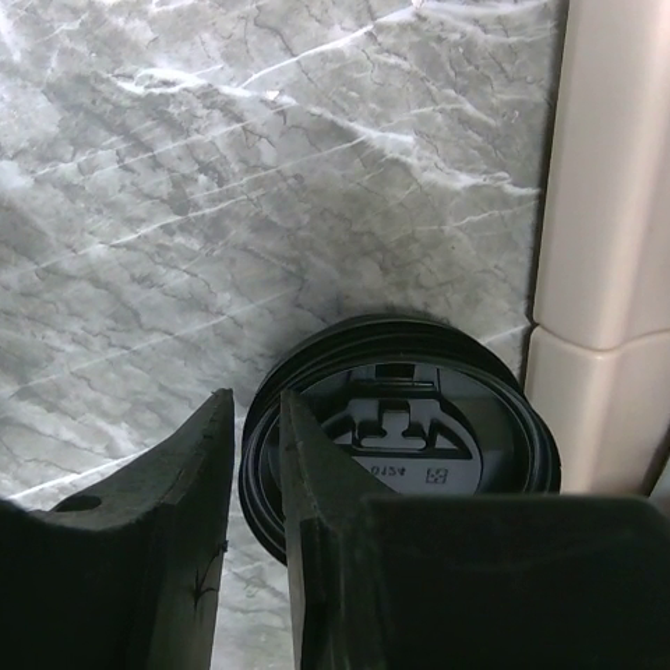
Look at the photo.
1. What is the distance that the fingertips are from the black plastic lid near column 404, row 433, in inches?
1.9
